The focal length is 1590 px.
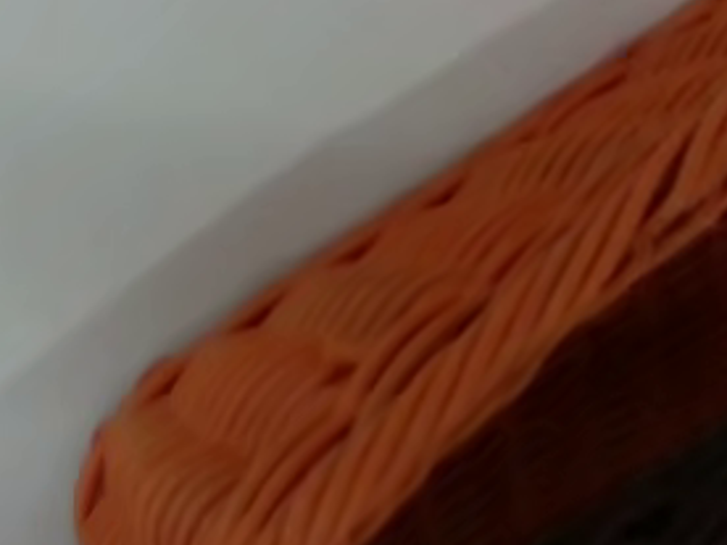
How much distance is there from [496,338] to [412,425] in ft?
0.057

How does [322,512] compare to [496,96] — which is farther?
[496,96]

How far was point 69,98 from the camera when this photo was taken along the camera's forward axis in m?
0.263

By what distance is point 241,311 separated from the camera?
0.288m

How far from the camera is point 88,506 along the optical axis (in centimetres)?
27.0

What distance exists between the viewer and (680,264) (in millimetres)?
367

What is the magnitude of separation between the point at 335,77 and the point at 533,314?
3.72 inches

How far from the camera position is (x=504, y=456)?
13.74 inches

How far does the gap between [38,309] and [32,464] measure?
2.9 cm

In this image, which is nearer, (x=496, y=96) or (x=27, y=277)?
(x=27, y=277)

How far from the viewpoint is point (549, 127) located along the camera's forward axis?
31.1 centimetres

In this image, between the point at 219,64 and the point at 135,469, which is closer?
the point at 135,469

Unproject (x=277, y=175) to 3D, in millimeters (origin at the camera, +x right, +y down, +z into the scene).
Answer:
(-16, -18, 296)

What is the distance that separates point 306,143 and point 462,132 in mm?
40

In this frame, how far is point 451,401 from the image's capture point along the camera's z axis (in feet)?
0.692

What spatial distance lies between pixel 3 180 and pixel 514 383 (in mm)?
94

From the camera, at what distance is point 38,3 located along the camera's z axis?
254mm

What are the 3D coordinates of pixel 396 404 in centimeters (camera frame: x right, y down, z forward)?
(0.4, 1.8, 21.2)

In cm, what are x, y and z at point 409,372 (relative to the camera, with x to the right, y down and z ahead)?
(0.6, 1.4, 21.9)

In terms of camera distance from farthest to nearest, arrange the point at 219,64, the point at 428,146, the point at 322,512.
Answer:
1. the point at 428,146
2. the point at 219,64
3. the point at 322,512

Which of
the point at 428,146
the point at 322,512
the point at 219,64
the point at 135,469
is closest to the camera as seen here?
the point at 322,512

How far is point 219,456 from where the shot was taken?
0.763 feet

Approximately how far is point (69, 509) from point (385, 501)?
10.2cm
